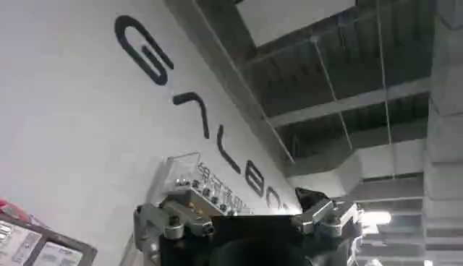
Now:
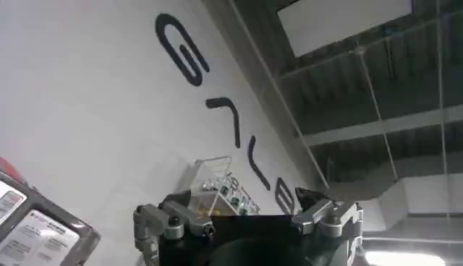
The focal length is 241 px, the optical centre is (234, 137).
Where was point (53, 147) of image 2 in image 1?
out of view
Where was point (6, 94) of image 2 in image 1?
out of view
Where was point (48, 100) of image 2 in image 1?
out of view
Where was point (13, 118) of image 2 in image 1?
out of view
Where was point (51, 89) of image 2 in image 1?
out of view
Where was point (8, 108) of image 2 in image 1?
out of view
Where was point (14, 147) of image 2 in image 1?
out of view
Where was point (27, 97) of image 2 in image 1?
out of view
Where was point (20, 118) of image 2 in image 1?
out of view
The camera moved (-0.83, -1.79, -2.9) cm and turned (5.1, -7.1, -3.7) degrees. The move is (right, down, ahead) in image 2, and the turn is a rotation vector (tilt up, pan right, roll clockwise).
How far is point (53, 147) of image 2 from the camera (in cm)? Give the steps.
Match in image 1: out of view, so can't triangulate
Estimated depth ≈ 99.6 cm
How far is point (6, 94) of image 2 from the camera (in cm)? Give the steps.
Match in image 1: out of view, so can't triangulate
Estimated depth ≈ 90.7 cm
